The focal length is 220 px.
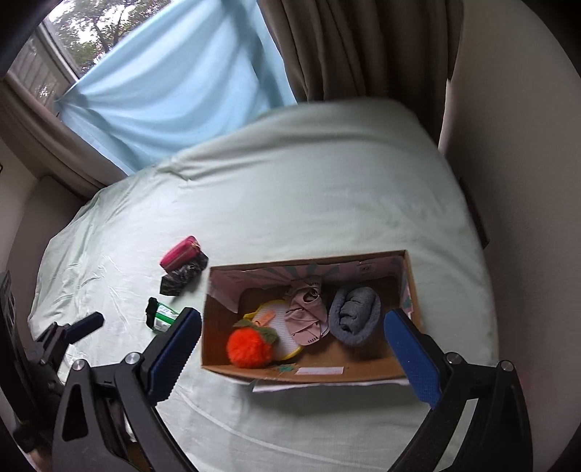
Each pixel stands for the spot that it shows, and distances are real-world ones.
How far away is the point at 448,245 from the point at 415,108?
0.524 metres

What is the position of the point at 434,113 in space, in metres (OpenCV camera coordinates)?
(0.466, -0.429, 0.513)

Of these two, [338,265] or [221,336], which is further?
[221,336]

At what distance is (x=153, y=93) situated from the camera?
636 millimetres

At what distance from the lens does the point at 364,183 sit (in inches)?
16.43

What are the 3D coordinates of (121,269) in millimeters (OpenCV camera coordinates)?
(-533, 73, 551)

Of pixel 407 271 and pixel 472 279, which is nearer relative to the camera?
pixel 407 271

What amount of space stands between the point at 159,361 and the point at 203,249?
1.424 ft

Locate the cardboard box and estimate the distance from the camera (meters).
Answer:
(409, 291), 0.234 meters

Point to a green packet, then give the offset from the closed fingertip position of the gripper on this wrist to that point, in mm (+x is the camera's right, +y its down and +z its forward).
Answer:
(163, 317), offset (-272, 115, 276)

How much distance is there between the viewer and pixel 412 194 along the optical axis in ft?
1.234

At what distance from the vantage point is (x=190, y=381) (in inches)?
14.00

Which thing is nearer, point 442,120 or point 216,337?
point 216,337

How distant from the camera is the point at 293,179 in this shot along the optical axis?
0.476 metres

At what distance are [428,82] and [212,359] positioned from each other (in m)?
0.868

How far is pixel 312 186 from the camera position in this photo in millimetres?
452

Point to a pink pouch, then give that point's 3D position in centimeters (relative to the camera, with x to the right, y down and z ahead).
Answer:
(181, 251), at (-23.2, 1.2, 43.4)

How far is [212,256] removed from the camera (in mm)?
459

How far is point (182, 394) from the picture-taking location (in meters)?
0.346

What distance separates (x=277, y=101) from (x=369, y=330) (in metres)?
0.865
